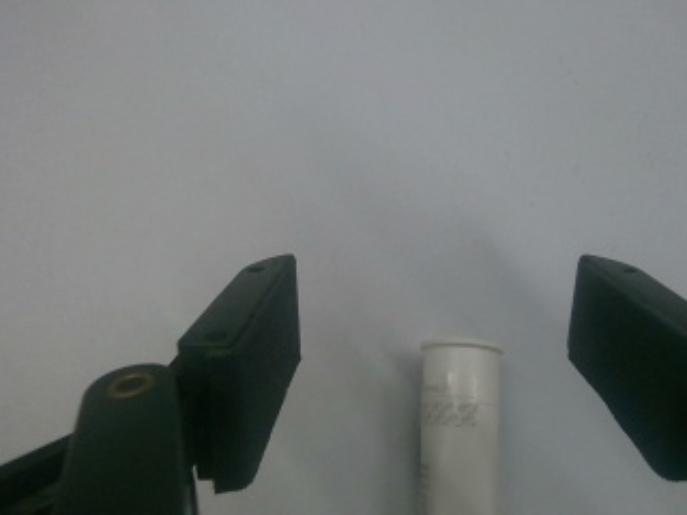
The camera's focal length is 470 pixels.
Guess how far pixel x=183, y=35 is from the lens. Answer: 20.7 cm
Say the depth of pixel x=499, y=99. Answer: 20.5 cm
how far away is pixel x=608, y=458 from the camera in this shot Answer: 14.8 cm
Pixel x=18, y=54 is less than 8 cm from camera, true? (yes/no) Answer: No
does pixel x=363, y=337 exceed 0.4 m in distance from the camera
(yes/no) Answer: No
